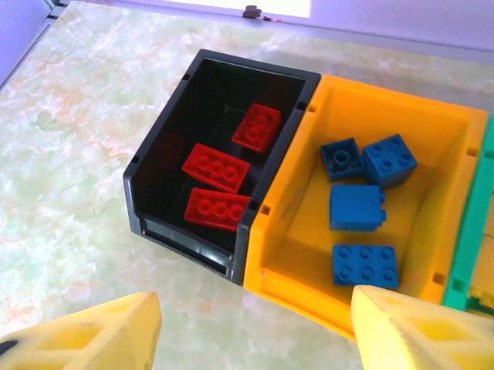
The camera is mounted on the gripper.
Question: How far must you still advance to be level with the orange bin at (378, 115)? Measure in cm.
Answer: 17.5 cm.

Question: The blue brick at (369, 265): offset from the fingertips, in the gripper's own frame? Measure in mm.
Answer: 93 mm right / 84 mm down / 119 mm forward.

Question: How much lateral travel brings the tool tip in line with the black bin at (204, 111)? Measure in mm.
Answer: 47 mm left.

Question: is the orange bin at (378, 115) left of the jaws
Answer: No.

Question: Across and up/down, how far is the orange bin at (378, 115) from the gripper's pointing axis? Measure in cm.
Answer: 10.3 cm right / 2.2 cm up.

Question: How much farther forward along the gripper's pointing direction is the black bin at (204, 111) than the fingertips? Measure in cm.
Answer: 24.4 cm.

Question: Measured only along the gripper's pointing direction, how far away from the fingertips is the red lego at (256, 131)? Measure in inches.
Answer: 9.0 in.

